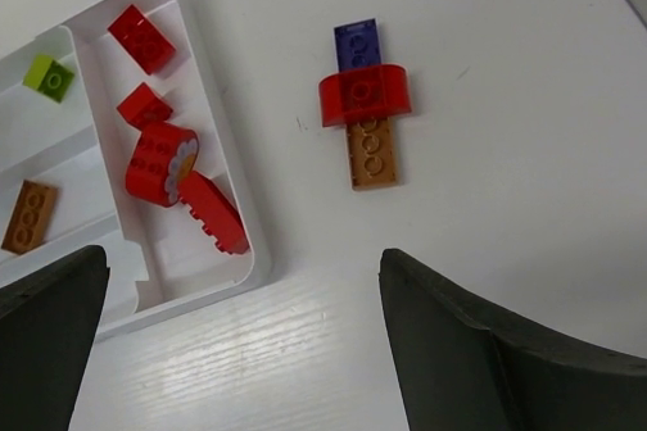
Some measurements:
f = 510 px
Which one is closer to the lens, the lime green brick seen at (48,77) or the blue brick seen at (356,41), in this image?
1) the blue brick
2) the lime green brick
1
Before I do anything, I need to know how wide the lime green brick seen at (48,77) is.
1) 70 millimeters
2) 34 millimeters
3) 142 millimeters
2
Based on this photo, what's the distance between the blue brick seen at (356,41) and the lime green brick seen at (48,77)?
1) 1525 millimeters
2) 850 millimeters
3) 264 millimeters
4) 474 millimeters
3
